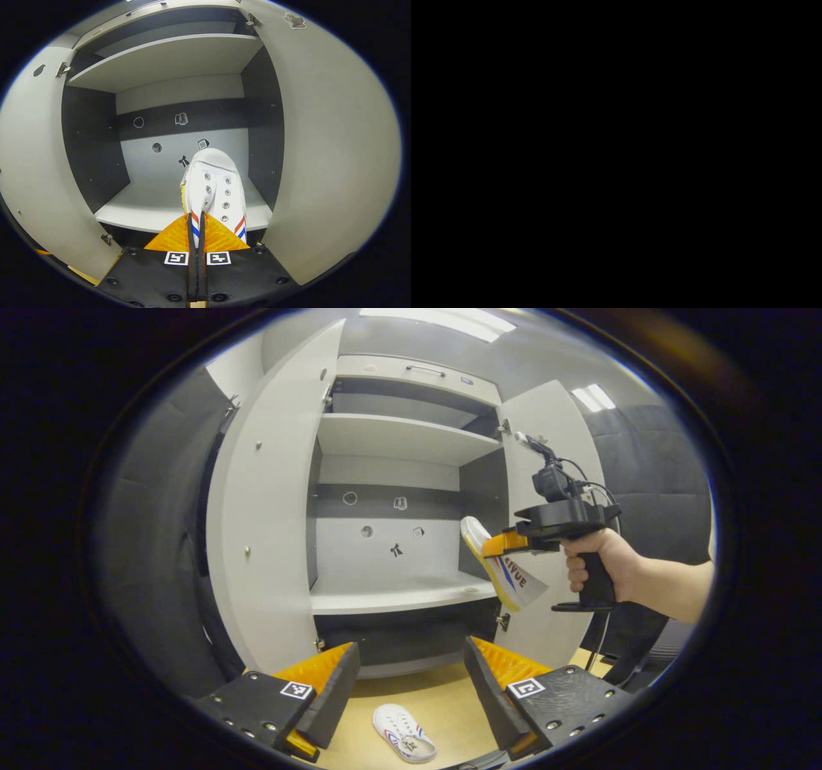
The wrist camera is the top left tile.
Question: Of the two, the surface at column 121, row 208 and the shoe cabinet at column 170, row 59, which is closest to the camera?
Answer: shoe cabinet at column 170, row 59

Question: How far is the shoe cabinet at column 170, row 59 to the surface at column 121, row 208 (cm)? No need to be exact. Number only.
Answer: 49

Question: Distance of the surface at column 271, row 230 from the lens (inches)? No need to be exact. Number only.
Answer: 9

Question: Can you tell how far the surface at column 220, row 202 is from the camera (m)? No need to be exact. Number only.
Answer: 0.15

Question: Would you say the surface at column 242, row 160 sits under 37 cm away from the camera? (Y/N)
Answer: N

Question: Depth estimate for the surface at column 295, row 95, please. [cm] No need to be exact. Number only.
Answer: 14

